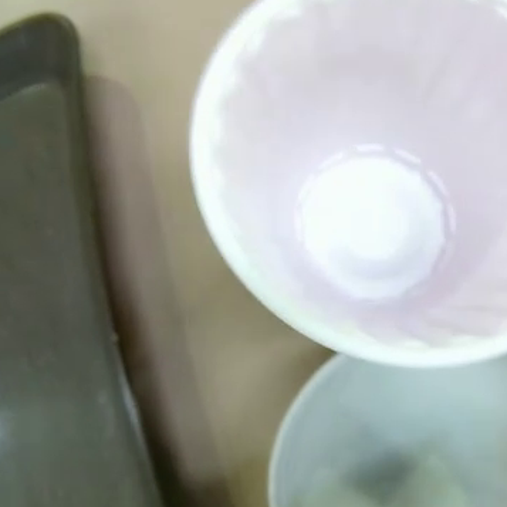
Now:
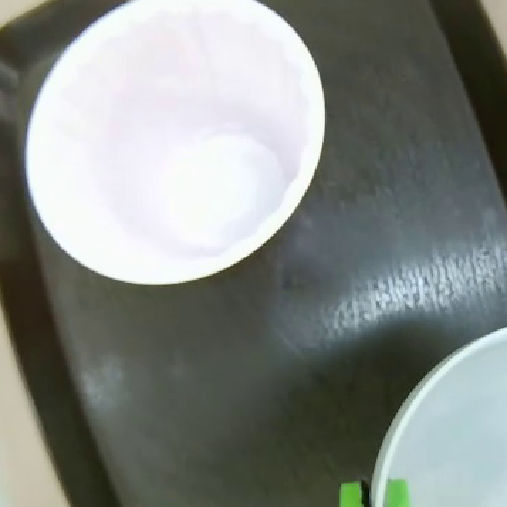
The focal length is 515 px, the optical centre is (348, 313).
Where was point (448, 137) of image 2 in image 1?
[40, 356]
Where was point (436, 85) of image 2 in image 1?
[33, 283]
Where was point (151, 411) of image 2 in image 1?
out of view
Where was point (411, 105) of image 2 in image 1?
[3, 312]
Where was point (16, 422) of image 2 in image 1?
out of view
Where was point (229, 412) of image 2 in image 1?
out of view
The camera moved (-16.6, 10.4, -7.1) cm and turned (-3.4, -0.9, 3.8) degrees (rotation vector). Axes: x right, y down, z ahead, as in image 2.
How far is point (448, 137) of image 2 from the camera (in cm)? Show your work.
Match in image 1: (40, 356)
Lens distortion: too large to triangulate
Depth ≈ 24.9 cm
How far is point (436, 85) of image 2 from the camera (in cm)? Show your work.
Match in image 1: (33, 283)
Lens distortion: too large to triangulate
Depth ≈ 24.7 cm
